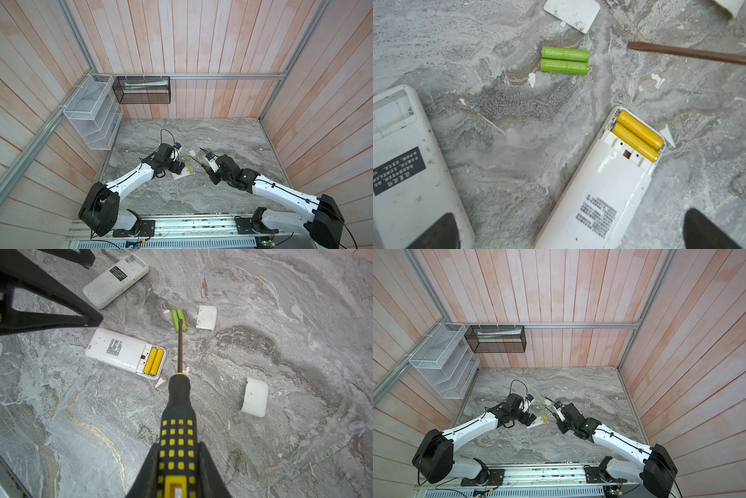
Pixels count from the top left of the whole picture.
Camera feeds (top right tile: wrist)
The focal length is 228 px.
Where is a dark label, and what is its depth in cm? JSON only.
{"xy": [402, 165], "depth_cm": 16.8}
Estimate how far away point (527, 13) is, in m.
0.22
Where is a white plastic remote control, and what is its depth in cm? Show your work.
Location: (603, 201)
Endpoints: (570, 180), (632, 216)
Span in pixels = √((632 - 570)² + (216 - 180)²) = 72 px
True span ≈ 5.5 cm
Distance from the camera = focal length · true span / span in pixels = 228 · 5.5 / 72 = 17.4 cm
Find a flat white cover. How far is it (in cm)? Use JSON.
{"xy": [571, 6], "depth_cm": 22.0}
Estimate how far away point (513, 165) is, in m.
0.19
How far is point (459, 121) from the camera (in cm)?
19.5
